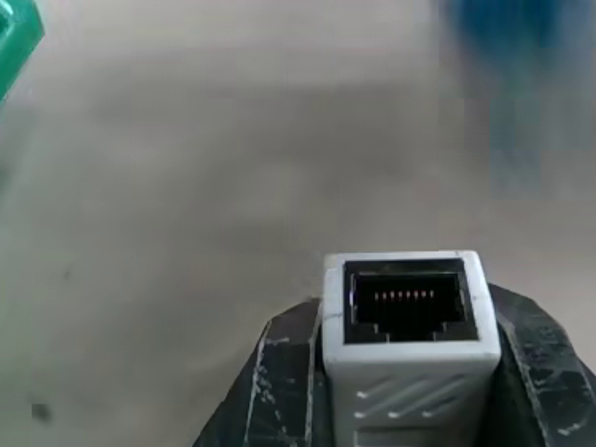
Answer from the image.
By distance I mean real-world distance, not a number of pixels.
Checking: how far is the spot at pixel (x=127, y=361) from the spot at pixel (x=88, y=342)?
0.009 m

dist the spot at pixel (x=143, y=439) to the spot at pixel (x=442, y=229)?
0.068 m

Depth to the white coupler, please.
0.073 m

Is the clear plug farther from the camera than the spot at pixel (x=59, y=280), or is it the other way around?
can't see any clear plug

